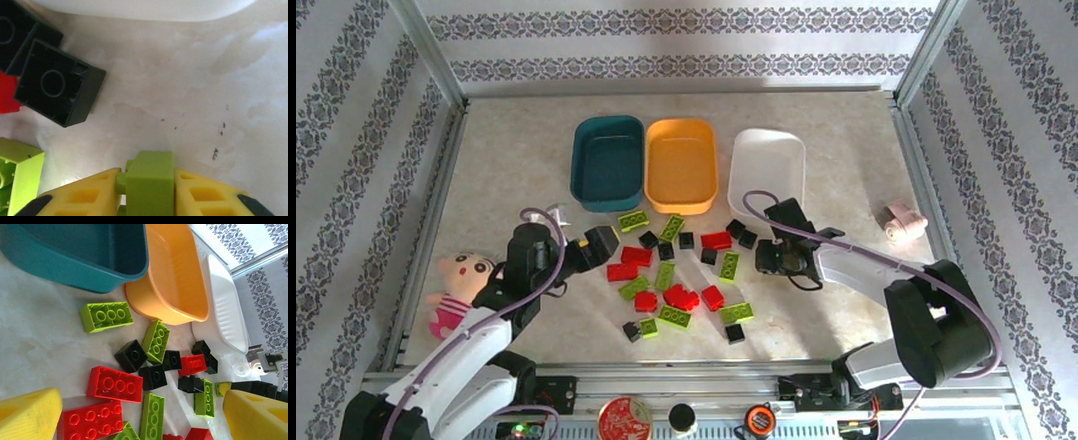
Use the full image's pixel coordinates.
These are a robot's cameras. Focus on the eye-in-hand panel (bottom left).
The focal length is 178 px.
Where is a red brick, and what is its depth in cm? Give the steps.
Position in the image: (117, 383)
Edge pixels: (88, 380), (142, 387)
Size in pixels = √((142 - 88)² + (387 - 380)²) = 54 px
Real size ≈ 6.7 cm
Depth = focal length × real size / size in pixels = 178 × 6.7 / 54 = 22.1 cm
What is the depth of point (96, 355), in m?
0.217
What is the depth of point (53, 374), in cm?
17.8
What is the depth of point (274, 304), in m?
0.708
